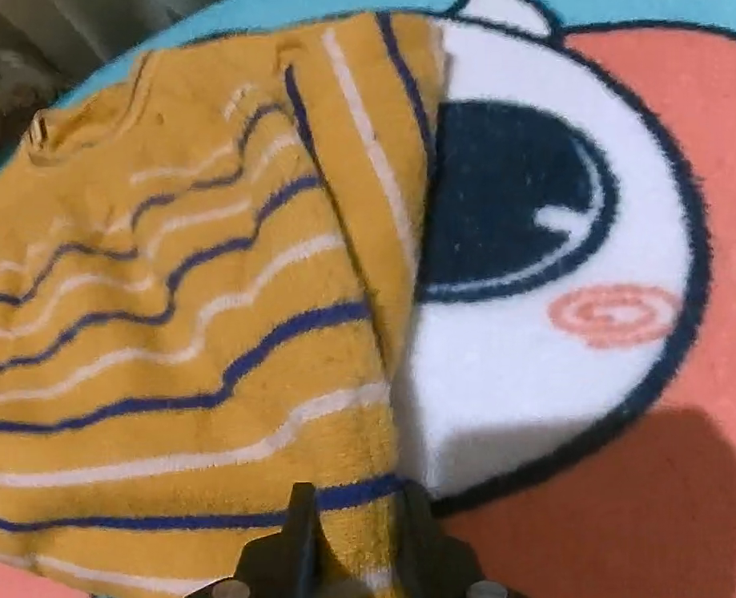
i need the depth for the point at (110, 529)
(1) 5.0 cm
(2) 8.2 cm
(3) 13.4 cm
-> 3
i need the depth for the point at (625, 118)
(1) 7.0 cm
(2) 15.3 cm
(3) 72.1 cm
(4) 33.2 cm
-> 2
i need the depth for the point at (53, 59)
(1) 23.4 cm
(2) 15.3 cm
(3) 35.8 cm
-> 3
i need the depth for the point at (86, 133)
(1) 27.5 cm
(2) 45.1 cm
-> 1
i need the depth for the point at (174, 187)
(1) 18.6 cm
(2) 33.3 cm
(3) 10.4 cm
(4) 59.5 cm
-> 1
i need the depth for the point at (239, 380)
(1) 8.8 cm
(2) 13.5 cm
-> 2
